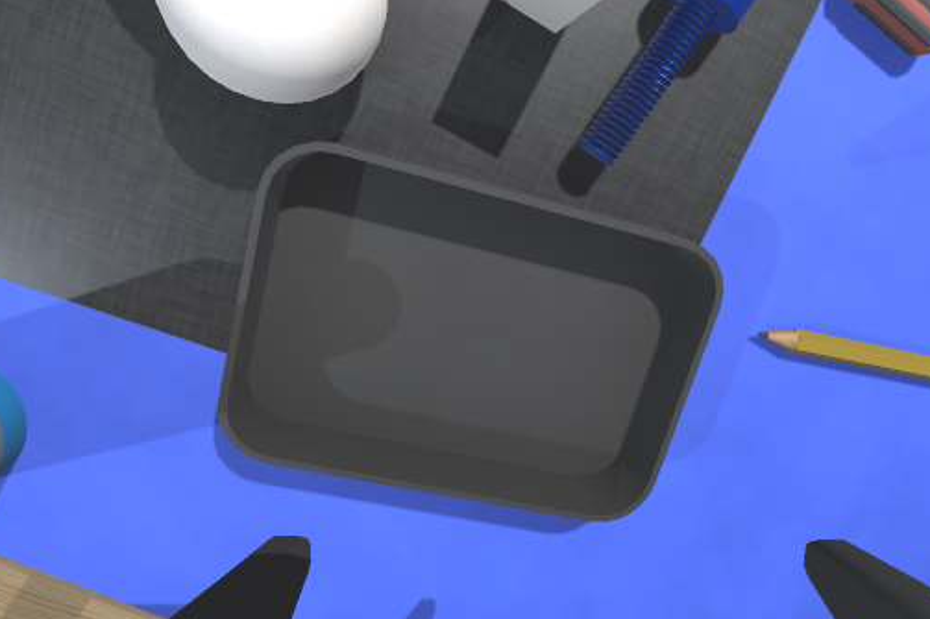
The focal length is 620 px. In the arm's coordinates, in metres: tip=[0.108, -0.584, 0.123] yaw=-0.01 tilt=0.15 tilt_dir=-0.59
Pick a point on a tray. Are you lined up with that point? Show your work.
Tray: pixel (461, 337)
Going straight down, the gripper lands at: (465, 296)
Offset right in the picture ≈ -0.002 m
Offset up in the picture ≈ -0.017 m
Picture right, in the arm's axes = (cos(yaw), sin(yaw)) = (cos(-0.01), sin(-0.01)) = (1.000, -0.010)
Picture up, in the arm's axes = (-sin(yaw), cos(yaw)) = (0.010, 1.000)
Move = offset right * picture right + offset up * picture up = -0.002 * (1.000, -0.010) + (-0.017) * (0.010, 1.000) = (-0.002, -0.017) m
New position = tip + move = (0.108, -0.584) + (-0.002, -0.017) = (0.106, -0.601) m
Distance to move = sqrt((-0.002)^2 + (-0.017)^2) = 0.017 m
Lined up (within 0.02 m)? 0.017 < 0.02, so yes
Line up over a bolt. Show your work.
Bolt: pixel (699, 4)
Going straight down, the gripper lands at: (465, 296)
Offset right in the picture ≈ 0.079 m
Offset up in the picture ≈ 0.106 m
Picture right, in the arm's axes = (cos(yaw), sin(yaw)) = (cos(-0.01), sin(-0.01)) = (1.000, -0.010)
Picture up, in the arm's axes = (-sin(yaw), cos(yaw)) = (0.010, 1.000)
Move = offset right * picture right + offset up * picture up = 0.079 * (1.000, -0.010) + 0.106 * (0.010, 1.000) = (0.080, 0.105) m
New position = tip + move = (0.108, -0.584) + (0.080, 0.105) = (0.188, -0.479) m
Distance to move = sqrt(0.080^2 + 0.105^2) = 0.132 m
Already lined up (within 0.02 m)? 0.132 >= 0.02, so no
